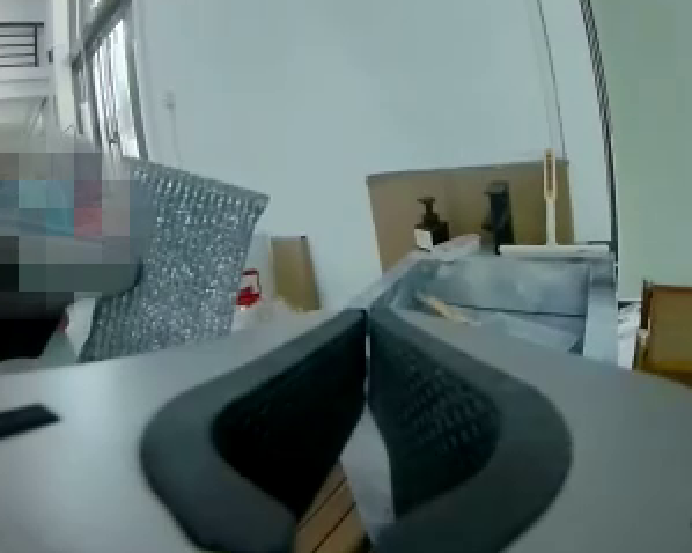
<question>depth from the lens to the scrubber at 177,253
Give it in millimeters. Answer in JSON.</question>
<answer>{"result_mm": 214}</answer>
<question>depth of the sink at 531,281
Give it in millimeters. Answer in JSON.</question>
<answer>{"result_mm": 745}</answer>
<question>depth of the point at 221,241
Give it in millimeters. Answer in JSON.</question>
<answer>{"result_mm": 222}</answer>
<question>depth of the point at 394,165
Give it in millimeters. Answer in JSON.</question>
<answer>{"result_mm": 1011}</answer>
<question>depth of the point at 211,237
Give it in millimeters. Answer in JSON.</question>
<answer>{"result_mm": 220}</answer>
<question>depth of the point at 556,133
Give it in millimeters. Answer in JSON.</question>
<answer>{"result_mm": 698}</answer>
